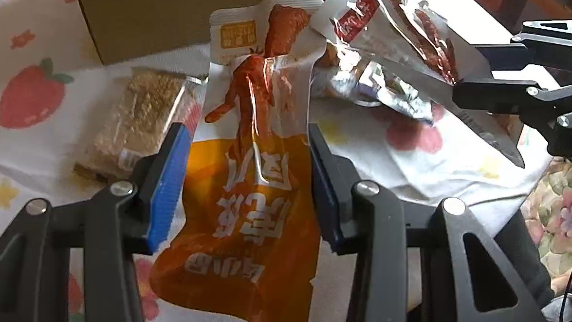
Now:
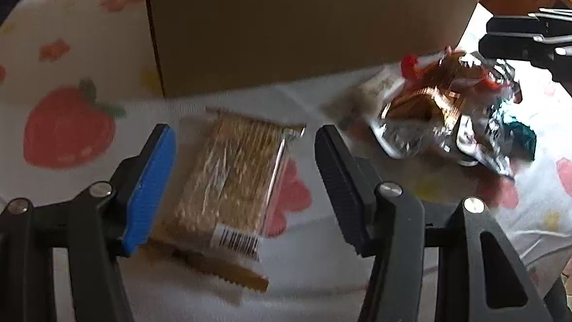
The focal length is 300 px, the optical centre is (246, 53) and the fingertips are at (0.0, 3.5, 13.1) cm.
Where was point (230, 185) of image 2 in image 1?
[137, 121]
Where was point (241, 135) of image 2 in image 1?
[150, 83]
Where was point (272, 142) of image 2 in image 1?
[173, 87]
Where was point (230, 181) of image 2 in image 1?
[137, 118]
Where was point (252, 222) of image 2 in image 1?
[148, 146]
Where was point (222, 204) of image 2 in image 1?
[129, 135]
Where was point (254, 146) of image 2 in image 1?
[158, 91]
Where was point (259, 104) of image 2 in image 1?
[176, 61]
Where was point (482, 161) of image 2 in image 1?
[391, 105]
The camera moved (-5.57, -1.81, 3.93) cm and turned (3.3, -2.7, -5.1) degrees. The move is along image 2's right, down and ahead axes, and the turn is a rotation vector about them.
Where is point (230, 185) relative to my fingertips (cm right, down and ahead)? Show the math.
Match in image 1: (137, 121)
Lens distortion: too large to triangulate
Estimated depth ≈ 13.5 cm
Right of the camera ≈ -0.8 cm
Down from the camera ≈ 6.4 cm
From the fingertips = (right, down, depth) − fingertips = (-0.8, 6.4, 13.5) − (0.0, 3.5, 13.1) = (-0.8, 2.9, 0.4) cm
Would the fingertips close on that exact spot? no
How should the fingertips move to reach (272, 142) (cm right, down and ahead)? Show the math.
Match in image 1: (173, 87)
Lens distortion: small
Corrected for the turn = (173, 87) rotated by (-3.3, 2.7, 5.1) degrees = (184, 98)
Parallax in x = 184 − 272 = -88 px
Pixels from centre = 184 − 246 = -62 px
Depth = (focal length × move right − pixels from centre × move ahead) ÷ parallax = (300 × (-5.57) − (-62) × 3.93) ÷ (-88) = (-1671 − (-243.66)) ÷ (-88) = -1427.34 ÷ (-88) = 16.2 cm
Right of the camera = (x − centre x) × depth ÷ focal length = (272 − 246) × 16.2 ÷ 300 = 1.4 cm
Down from the camera = (y − centre y) × depth ÷ focal length = (142 − 53) × 16.2 ÷ 300 = 4.8 cm
From the fingertips = (right, down, depth) − fingertips = (1.4, 4.8, 16.2) − (0.0, 3.5, 13.1) = (1.4, 1.3, 3.1) cm
Would the fingertips close on that exact spot? no
